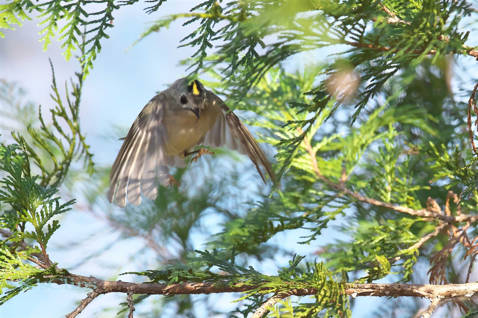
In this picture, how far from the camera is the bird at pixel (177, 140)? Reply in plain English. The camera is 10.2 inches from the bird at pixel (177, 140).
